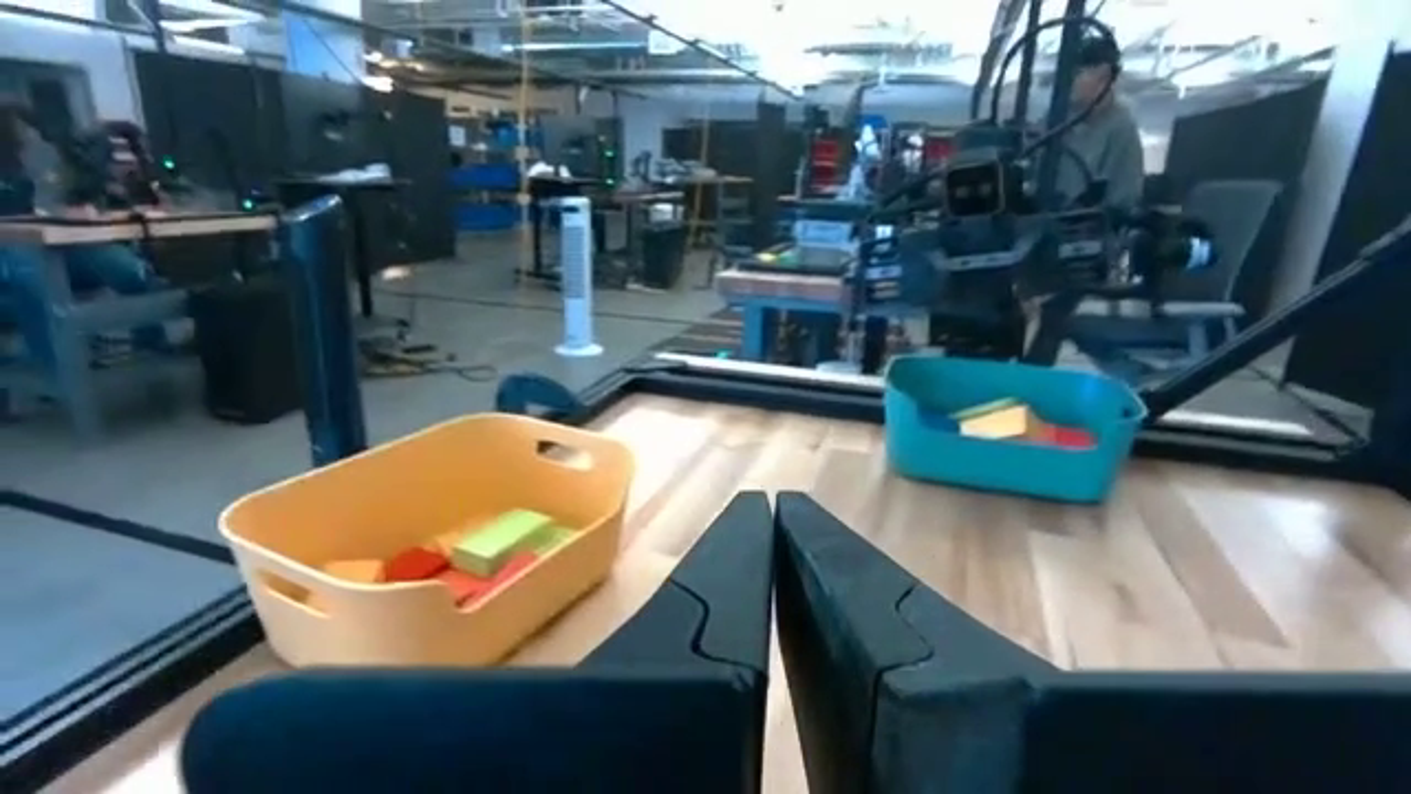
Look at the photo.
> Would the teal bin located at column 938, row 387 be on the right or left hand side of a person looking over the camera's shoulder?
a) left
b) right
b
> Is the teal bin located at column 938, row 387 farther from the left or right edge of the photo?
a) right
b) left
b
